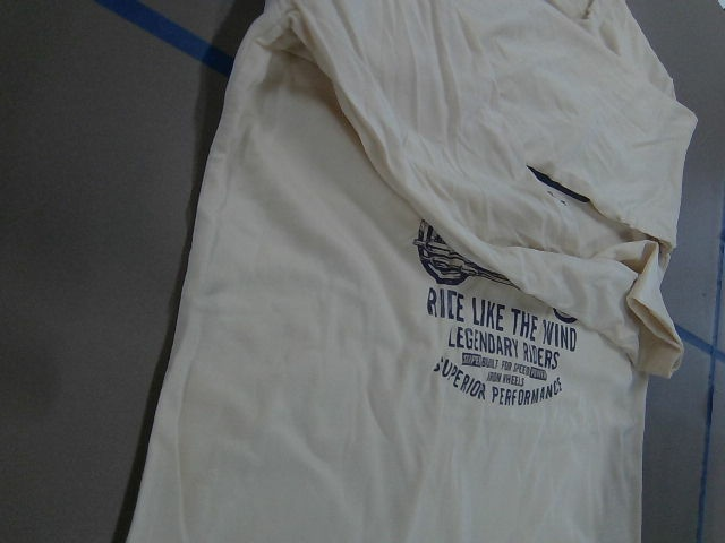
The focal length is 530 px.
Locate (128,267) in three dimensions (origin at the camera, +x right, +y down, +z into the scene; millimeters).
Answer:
(-93, -3, 208)

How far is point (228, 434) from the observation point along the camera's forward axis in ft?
0.74

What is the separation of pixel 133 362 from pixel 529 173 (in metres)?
0.28

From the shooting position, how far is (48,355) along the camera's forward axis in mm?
191

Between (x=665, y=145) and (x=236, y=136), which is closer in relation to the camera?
(x=236, y=136)

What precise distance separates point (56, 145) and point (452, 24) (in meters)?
0.24

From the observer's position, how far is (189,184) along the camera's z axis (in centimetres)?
22.5

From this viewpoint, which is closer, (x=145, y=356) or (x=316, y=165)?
(x=145, y=356)

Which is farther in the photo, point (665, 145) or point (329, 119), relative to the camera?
point (665, 145)

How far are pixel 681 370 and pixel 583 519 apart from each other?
201 millimetres

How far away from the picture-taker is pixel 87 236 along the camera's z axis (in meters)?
0.20

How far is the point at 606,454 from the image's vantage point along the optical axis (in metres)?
0.41

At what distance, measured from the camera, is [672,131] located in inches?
19.26

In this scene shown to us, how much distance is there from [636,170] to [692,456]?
0.918ft

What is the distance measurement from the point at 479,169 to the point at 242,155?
0.527ft

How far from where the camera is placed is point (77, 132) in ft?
0.66

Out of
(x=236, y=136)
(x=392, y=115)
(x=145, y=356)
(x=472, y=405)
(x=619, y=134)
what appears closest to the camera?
(x=145, y=356)

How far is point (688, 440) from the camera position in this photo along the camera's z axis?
497 millimetres

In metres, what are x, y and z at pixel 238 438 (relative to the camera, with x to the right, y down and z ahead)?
(-0.054, 0.071, 0.229)

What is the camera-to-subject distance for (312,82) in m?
0.26

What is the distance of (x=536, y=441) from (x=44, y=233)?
31.0 centimetres

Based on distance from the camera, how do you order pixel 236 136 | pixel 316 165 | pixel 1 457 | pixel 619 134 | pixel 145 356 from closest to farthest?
1. pixel 1 457
2. pixel 145 356
3. pixel 236 136
4. pixel 316 165
5. pixel 619 134

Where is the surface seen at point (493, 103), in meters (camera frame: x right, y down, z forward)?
(0.085, -0.112, 0.346)
